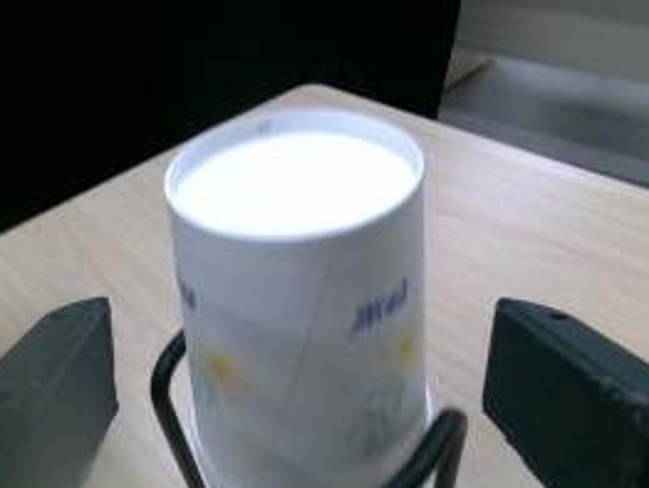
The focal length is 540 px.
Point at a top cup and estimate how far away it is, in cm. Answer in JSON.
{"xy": [298, 286], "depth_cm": 10.4}
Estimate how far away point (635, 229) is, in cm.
36.7
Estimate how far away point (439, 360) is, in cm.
30.9
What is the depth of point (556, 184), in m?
0.415
